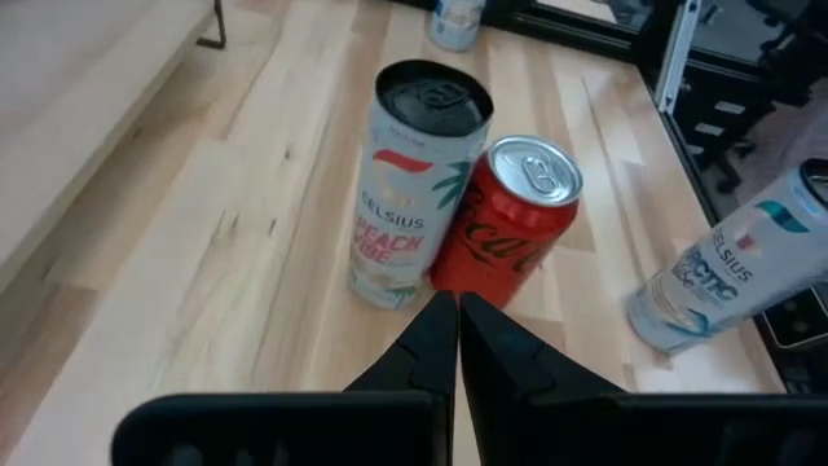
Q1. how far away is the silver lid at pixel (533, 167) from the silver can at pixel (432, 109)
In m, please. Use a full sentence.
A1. Between the silver can at pixel (432, 109) and the silver lid at pixel (533, 167), the distance is 0.072 m.

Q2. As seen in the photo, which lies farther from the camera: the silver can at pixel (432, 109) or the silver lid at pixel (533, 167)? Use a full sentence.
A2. In terms of distance to the camera, between the silver can at pixel (432, 109) and the silver lid at pixel (533, 167) the larger belongs to the silver lid.

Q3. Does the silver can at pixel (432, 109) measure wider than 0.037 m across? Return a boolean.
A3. True

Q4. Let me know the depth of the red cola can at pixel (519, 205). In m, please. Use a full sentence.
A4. Relative to the camera, the red cola can at pixel (519, 205) sits at a depth of 0.214 m.

